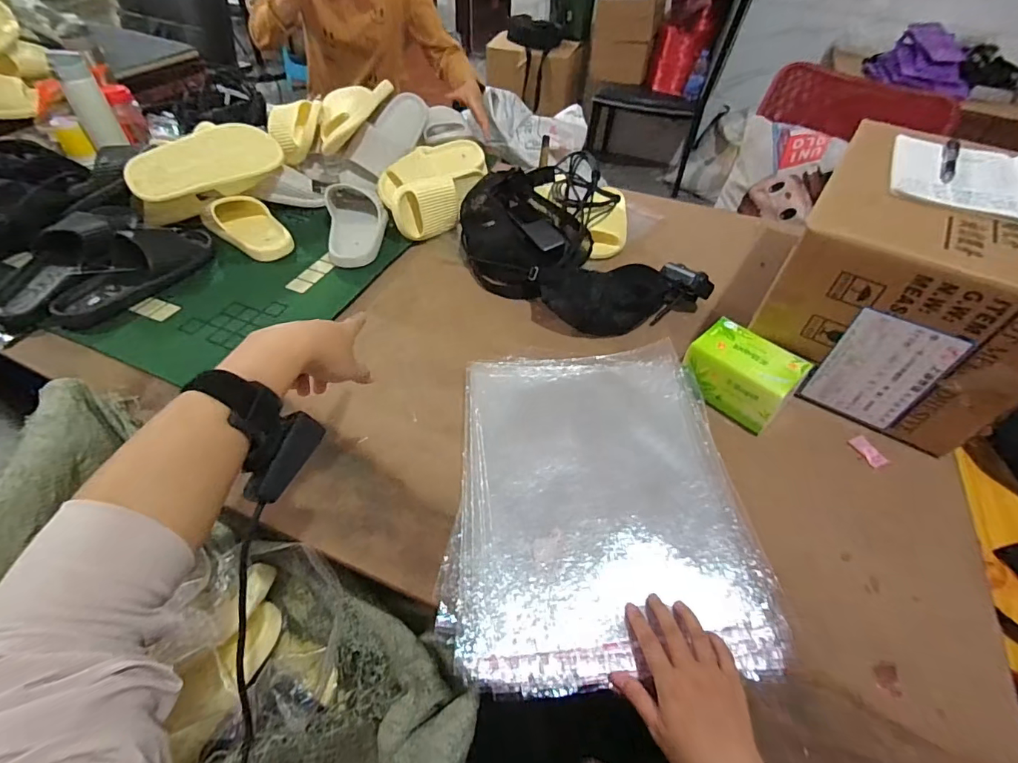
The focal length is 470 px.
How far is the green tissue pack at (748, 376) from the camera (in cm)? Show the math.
Endpoints: (691, 342), (783, 402)
Real size ≈ 15.3 cm
Size in the image = √((783 - 691)² + (402 - 342)²) = 110 px
Depth = focal length · real size / size in the image = 470 · 15.3 / 110 = 65.4 cm
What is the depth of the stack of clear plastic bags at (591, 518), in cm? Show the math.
Endpoints: (437, 588), (778, 586)
Real size ≈ 40.8 cm
Size in the image = √((778 - 437)² + (588 - 586)²) = 341 px
Depth = focal length · real size / size in the image = 470 · 40.8 / 341 = 56.2 cm
